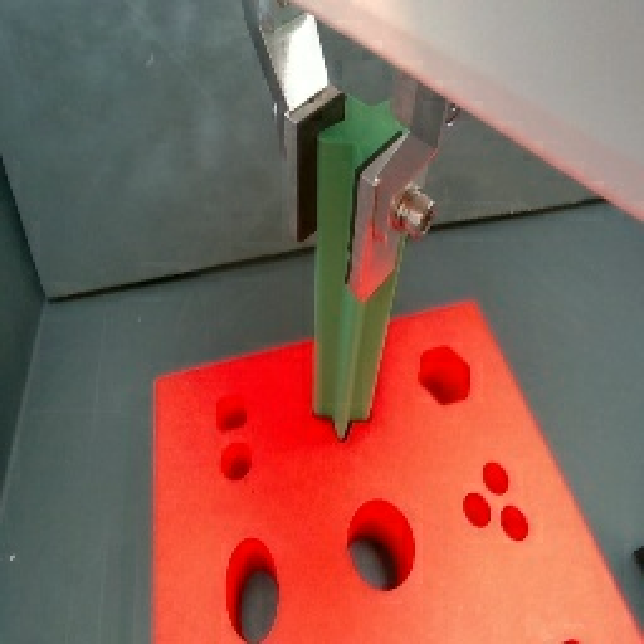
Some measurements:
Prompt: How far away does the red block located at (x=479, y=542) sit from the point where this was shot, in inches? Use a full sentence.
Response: The distance from the camera to the red block located at (x=479, y=542) is 8 in.

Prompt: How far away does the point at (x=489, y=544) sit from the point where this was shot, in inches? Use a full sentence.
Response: The distance from the camera to the point at (x=489, y=544) is 8 in.

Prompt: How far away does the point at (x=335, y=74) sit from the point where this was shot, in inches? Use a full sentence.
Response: The distance from the camera to the point at (x=335, y=74) is 14 in.

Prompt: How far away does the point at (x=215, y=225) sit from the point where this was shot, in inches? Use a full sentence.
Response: The distance from the camera to the point at (x=215, y=225) is 14 in.

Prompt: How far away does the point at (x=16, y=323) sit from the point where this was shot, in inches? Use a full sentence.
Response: The distance from the camera to the point at (x=16, y=323) is 12 in.

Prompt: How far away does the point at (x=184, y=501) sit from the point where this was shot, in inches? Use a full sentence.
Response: The distance from the camera to the point at (x=184, y=501) is 9 in.

